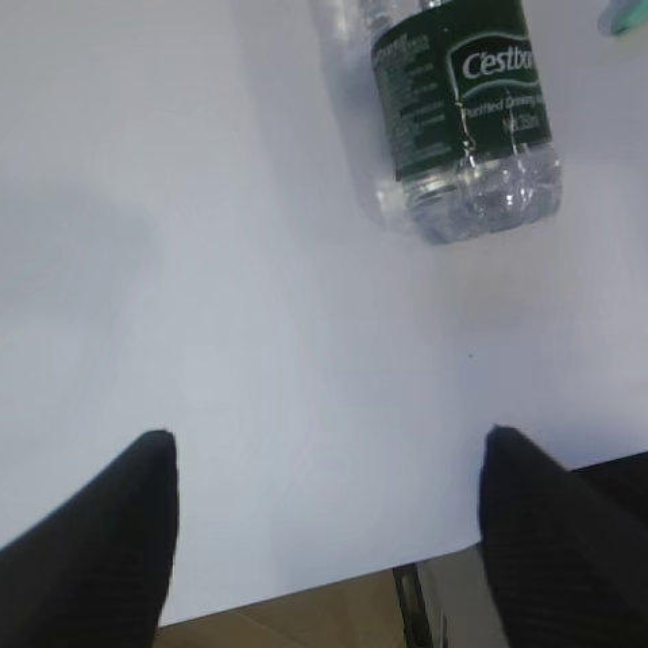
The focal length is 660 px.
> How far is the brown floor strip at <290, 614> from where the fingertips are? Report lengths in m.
0.238 metres.
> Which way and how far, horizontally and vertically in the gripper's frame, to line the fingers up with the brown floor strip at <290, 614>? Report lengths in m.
Left: 0.016 metres / down: 0.186 metres.
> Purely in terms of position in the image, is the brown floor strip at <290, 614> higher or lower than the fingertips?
Lower.
